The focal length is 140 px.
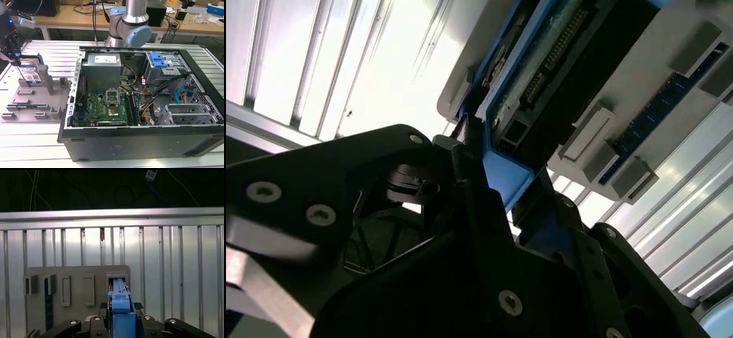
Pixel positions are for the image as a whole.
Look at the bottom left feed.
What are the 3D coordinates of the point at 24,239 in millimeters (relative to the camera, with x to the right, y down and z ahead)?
(-178, -34, 285)

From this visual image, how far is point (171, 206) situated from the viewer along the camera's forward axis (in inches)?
43.13

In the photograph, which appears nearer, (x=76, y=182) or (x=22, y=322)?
(x=22, y=322)

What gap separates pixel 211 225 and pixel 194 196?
40.19 inches

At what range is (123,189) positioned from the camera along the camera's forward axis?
43.12 inches

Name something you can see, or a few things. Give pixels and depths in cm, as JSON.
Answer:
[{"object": "disk", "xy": [120, 304], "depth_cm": 12.0}]

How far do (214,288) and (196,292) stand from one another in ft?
0.123

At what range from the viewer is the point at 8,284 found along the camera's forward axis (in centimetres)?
28.2

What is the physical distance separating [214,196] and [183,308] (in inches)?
47.56

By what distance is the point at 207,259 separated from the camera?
281 mm

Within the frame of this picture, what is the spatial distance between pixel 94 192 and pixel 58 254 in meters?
0.959

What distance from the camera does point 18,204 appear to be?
3.638 ft

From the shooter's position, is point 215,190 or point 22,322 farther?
point 215,190

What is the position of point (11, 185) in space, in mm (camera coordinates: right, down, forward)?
(-804, -568, 1111)

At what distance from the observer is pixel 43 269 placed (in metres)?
0.274

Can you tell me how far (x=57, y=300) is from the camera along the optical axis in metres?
0.273

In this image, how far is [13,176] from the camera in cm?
111.1
